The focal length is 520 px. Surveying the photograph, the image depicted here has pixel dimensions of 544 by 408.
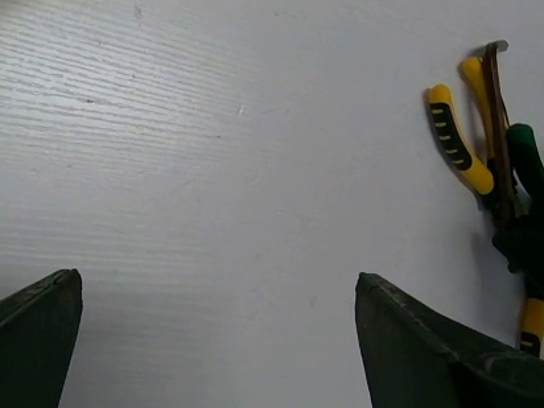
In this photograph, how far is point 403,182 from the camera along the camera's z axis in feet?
1.139

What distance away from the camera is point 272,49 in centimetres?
29.6

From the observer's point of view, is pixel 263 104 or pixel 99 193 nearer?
pixel 99 193

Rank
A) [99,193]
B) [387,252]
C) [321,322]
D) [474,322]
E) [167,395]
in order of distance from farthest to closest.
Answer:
1. [474,322]
2. [387,252]
3. [321,322]
4. [167,395]
5. [99,193]

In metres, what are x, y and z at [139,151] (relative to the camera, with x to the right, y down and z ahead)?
(-0.068, -0.027, 0.263)

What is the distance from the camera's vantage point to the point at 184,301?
0.913 ft

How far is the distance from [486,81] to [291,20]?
0.488 ft

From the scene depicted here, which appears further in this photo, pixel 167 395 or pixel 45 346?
pixel 167 395

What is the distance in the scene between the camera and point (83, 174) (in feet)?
0.821

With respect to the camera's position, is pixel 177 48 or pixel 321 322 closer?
pixel 177 48

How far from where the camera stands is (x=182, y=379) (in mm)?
281

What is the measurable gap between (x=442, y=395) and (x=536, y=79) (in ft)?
1.247

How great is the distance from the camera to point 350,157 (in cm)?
32.6

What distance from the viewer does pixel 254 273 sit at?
0.978 ft

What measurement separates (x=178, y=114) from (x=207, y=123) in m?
0.017

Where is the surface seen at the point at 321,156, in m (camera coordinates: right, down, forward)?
(0.029, -0.028, 0.316)

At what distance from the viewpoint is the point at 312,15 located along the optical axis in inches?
12.11

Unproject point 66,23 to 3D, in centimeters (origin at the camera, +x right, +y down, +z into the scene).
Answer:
(-9.8, -8.6, 24.3)

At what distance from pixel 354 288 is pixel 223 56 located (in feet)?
0.535

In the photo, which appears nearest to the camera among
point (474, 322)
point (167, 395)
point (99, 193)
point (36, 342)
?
point (36, 342)

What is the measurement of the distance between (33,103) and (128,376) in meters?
0.146

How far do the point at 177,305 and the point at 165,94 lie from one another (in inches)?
4.42

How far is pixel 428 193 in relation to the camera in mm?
358
